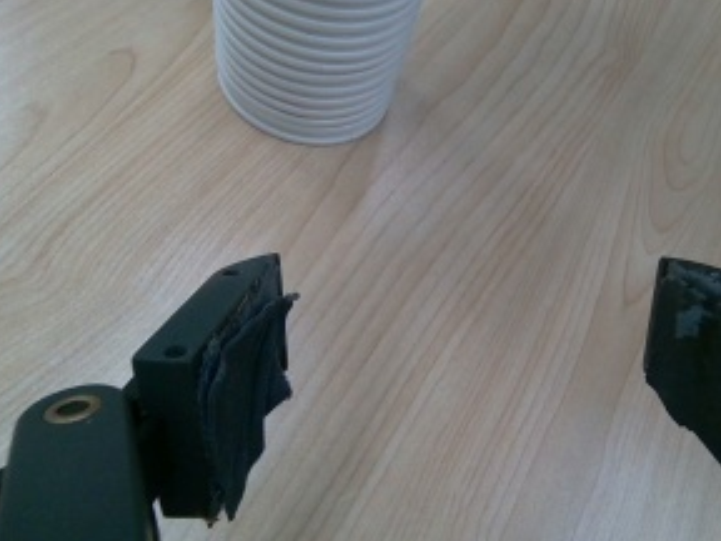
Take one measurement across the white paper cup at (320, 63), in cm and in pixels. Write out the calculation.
True size: about 6.8 cm
Opposite edges: (219, 63), (401, 63)
Size in the image = 401 - 219 = 182 px
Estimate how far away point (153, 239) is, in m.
0.182
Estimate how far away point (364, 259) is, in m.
0.199
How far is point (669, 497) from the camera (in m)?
0.186
